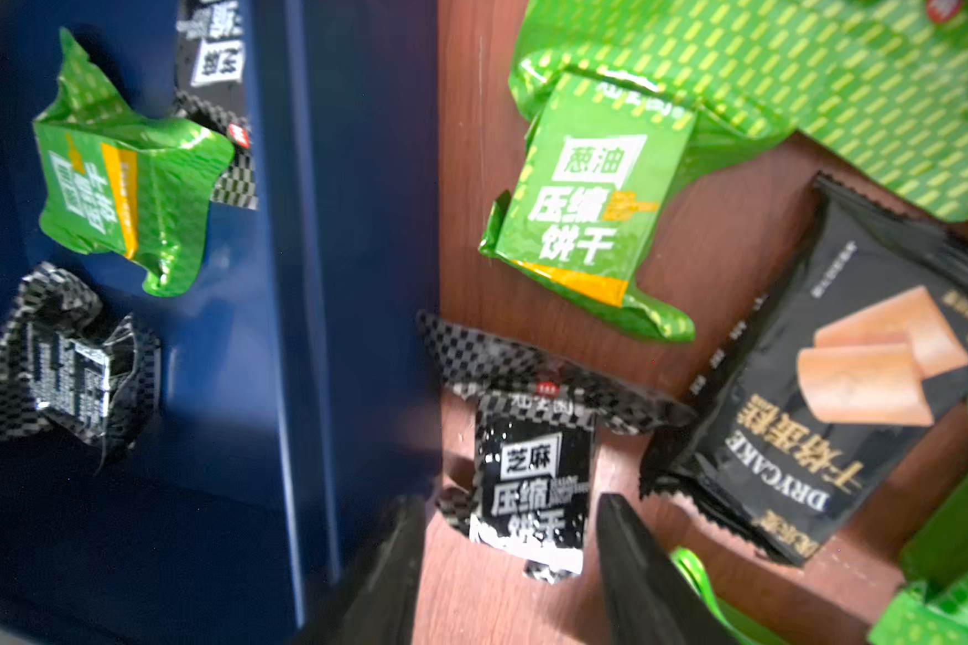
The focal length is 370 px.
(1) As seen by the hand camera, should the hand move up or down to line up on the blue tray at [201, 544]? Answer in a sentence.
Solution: In the wrist camera frame, the gripper points at the blue tray at [201, 544] by going down.
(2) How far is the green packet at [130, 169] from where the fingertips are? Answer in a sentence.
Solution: Measured at the fingertips, my distance to the green packet at [130, 169] is 137 mm.
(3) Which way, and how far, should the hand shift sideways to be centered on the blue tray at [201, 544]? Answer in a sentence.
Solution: Compared with the fingertips, the blue tray at [201, 544] sits off to the side by 109 mm to the left.
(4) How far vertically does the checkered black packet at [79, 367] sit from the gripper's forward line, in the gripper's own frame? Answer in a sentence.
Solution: The vertical component of the checkered black packet at [79, 367]'s offset from the gripper axis, in the wrist image, is 12 mm up.
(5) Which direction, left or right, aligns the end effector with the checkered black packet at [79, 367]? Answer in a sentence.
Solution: The side of the gripper that the checkered black packet at [79, 367] is on is the left.
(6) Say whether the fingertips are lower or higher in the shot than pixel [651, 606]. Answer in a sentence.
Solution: The fingertips are higher in the shot.
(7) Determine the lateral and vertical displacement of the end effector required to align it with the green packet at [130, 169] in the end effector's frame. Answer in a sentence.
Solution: It's 107 mm to the left and 75 mm up in the gripper's frame.
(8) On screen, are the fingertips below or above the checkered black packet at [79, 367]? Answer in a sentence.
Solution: In the picture, the fingertips are below the checkered black packet at [79, 367].
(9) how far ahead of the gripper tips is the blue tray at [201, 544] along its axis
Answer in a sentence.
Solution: Ignoring sideways offset, the blue tray at [201, 544] is ahead of the fingertips along the gripper's axis by 17 mm.
